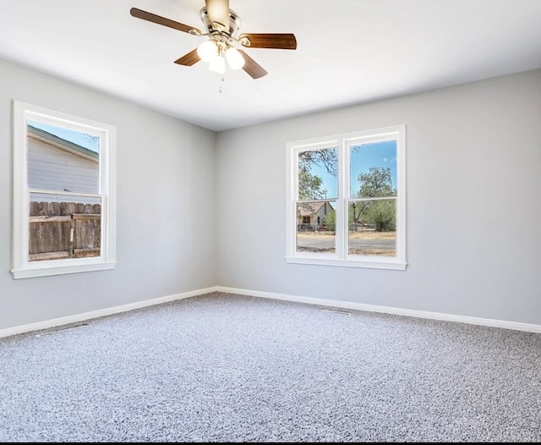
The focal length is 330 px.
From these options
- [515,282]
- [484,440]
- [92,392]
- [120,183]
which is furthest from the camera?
[120,183]

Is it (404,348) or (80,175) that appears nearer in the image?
(404,348)

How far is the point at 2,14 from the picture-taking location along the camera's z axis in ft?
8.46

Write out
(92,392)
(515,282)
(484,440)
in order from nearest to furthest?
(484,440) < (92,392) < (515,282)

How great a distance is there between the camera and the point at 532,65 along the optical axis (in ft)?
11.0

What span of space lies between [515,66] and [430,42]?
3.76 ft

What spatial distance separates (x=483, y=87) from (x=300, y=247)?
117 inches

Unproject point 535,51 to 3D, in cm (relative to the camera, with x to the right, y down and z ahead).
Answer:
(244, -158, 307)

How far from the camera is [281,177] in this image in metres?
5.05

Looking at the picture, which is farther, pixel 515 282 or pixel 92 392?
pixel 515 282

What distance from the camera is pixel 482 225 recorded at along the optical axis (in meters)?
3.67

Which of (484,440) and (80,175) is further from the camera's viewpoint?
(80,175)

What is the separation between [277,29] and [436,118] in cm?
225

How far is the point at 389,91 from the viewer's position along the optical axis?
3.99m

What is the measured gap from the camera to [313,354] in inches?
111

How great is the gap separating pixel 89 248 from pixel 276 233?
8.30 feet

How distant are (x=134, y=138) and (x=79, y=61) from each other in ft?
4.16

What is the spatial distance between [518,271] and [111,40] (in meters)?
4.54

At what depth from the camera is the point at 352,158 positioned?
15.1 ft

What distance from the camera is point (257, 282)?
207 inches

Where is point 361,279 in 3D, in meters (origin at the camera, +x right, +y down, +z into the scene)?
(1.20, 0.75, 4.39)

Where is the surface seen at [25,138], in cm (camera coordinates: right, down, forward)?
(-253, -87, 345)

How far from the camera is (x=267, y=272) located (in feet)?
17.0
